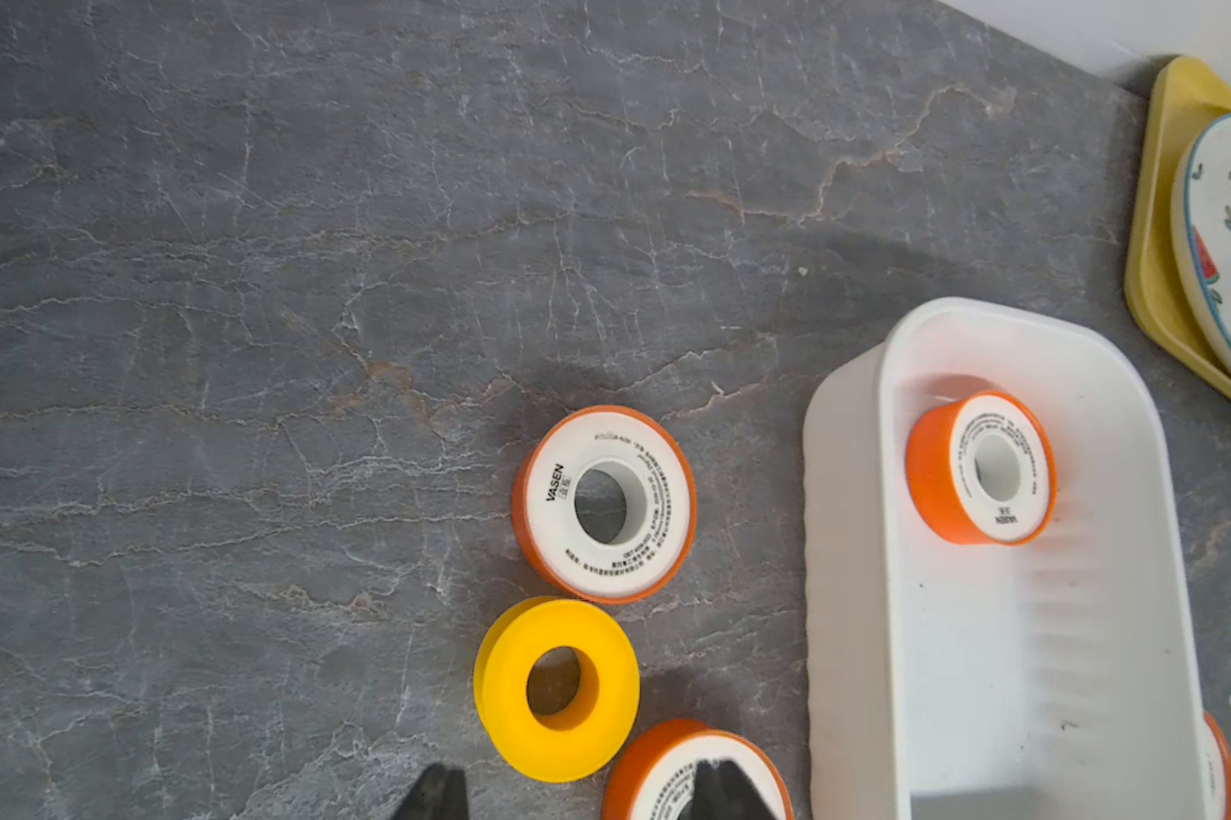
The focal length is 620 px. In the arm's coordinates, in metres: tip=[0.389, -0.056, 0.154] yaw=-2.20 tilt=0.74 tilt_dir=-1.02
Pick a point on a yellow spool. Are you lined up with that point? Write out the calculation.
Yellow spool: at (556, 689)
Going straight down, the gripper lands at: (451, 663)
Gap right in the image ~ 0.041 m
Gap up in the image ~ -0.011 m
Image right, in the arm's axes = (cos(yaw), sin(yaw)) = (cos(-2.20), sin(-2.20)) = (-0.589, -0.808)
Image up, in the arm's axes = (-sin(yaw), cos(yaw)) = (0.808, -0.589)
Move = gap right * image right + gap up * image up = 0.041 * (-0.589, -0.808) + (-0.011) * (0.808, -0.589) = (-0.033, -0.027) m
Target = tip + move = (0.389, -0.056) + (-0.033, -0.027) = (0.356, -0.083) m
Length of the move = sqrt((-0.033)**2 + (-0.027)**2) = 0.043 m
Lined up (within 0.02 m)? 0.043 >= 0.02, so no
